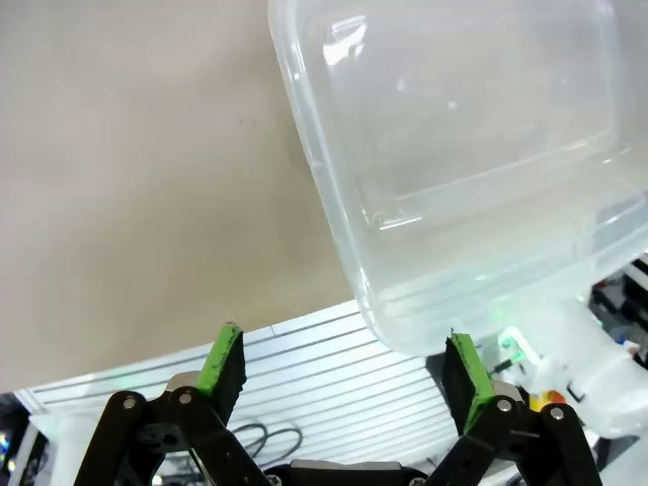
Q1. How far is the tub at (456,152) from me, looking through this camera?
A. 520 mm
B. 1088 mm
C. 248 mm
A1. C

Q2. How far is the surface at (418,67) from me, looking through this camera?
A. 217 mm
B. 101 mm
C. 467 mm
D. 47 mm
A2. A

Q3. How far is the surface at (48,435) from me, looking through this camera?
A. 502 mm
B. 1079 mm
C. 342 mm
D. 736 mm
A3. A

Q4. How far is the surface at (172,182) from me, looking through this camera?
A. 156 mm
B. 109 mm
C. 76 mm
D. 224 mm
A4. D

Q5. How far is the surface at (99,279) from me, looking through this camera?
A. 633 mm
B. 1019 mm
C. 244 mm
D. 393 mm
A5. C

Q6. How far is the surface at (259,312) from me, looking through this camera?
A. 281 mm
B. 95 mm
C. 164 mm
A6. A

